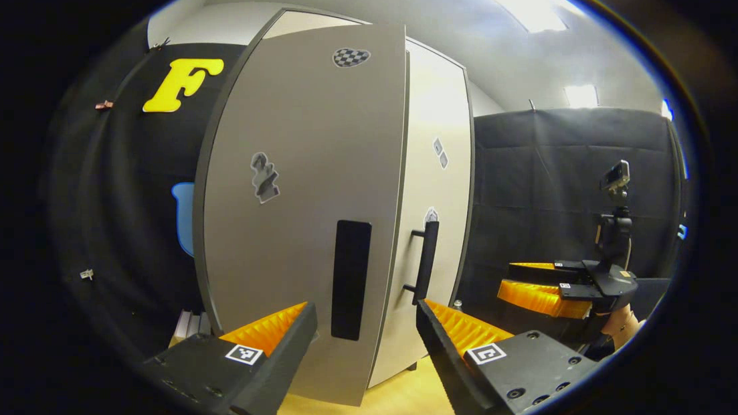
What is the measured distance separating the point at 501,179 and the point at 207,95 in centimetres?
179.2

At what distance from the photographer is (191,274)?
566 mm

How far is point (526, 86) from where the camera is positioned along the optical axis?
1578mm

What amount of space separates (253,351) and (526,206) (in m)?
1.53

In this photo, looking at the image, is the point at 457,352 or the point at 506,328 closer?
the point at 457,352

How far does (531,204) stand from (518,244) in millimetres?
310

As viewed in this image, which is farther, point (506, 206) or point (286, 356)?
point (506, 206)

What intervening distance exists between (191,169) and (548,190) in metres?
1.89

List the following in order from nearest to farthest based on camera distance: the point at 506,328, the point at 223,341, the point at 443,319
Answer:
1. the point at 223,341
2. the point at 443,319
3. the point at 506,328

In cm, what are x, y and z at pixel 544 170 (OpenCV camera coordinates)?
(116.1, -27.1, 104.3)

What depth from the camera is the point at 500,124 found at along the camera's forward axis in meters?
1.28

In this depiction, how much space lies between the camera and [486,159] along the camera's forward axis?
1405mm

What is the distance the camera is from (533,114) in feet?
3.40

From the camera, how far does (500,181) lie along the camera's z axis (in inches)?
51.63

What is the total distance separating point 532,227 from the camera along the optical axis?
108.7 centimetres

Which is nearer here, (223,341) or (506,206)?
(223,341)

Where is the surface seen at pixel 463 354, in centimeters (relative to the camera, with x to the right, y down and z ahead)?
(4.6, 8.1, 7.2)

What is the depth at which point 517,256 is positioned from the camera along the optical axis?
112.7 cm

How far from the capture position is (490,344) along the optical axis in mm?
70

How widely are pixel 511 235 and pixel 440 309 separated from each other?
1.41 m

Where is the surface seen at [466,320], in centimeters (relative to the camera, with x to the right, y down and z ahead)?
(6.0, 7.9, 10.4)

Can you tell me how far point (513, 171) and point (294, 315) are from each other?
1566 mm

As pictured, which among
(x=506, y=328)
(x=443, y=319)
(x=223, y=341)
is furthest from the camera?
(x=506, y=328)
